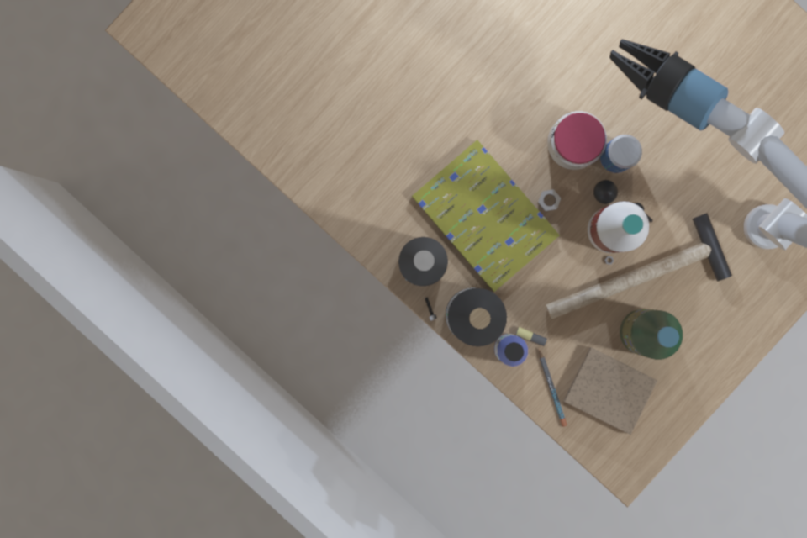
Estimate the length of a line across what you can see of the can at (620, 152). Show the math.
Real span: about 5.1 cm
Opposite edges: (612, 140), (630, 167)
Span in pixels = sqrt((630 - 612)^2 + (167 - 140)^2) = 32 px
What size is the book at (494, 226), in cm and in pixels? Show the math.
Real span: about 20.3 cm
Opposite edges: (444, 168), (526, 263)
Span in pixels = sqrt((526 - 444)^2 + (263 - 168)^2) = 125 px
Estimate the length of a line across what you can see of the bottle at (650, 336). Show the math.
Real span: about 7.3 cm
Opposite edges: (645, 357), (657, 310)
Span in pixels = sqrt((657 - 645)^2 + (357 - 310)^2) = 49 px
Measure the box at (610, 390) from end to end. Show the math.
Real span: about 12.0 cm
Opposite edges: (577, 374), (643, 407)
Span in pixels = sqrt((643 - 577)^2 + (407 - 374)^2) = 74 px
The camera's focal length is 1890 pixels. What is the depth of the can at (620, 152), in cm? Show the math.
Distance from the camera = focal length * real span / span in pixels = 1890 * 5.1 / 32 = 301.2 cm
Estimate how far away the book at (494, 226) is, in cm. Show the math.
Distance from the camera = focal length * real span / span in pixels = 1890 * 20.3 / 125 = 306.9 cm
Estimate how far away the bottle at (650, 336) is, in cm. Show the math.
Distance from the camera = focal length * real span / span in pixels = 1890 * 7.3 / 49 = 281.6 cm
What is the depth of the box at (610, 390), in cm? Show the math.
Distance from the camera = focal length * real span / span in pixels = 1890 * 12.0 / 74 = 306.5 cm
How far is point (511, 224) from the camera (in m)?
3.061
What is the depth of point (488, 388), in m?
3.792
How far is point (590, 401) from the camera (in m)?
3.051
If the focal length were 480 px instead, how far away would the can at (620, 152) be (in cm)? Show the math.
Distance from the camera = focal length * real span / span in pixels = 480 * 5.1 / 32 = 76.5 cm
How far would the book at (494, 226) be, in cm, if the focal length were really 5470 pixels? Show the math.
Distance from the camera = focal length * real span / span in pixels = 5470 * 20.3 / 125 = 888.3 cm
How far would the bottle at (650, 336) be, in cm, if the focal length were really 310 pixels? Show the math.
Distance from the camera = focal length * real span / span in pixels = 310 * 7.3 / 49 = 46.2 cm
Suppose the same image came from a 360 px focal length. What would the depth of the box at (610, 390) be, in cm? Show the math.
Distance from the camera = focal length * real span / span in pixels = 360 * 12.0 / 74 = 58.4 cm
